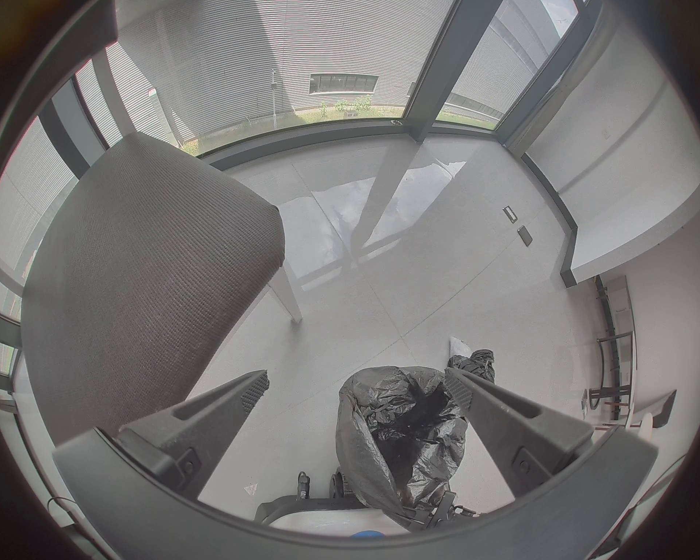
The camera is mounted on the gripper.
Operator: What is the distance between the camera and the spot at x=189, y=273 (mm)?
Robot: 90
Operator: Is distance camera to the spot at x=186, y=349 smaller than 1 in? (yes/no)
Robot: No
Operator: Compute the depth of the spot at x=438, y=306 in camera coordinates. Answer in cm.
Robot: 62.2
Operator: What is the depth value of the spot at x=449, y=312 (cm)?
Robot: 62.4
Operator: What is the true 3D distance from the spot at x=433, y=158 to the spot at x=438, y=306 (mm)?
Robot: 876
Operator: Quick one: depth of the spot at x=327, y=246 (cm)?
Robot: 61.0
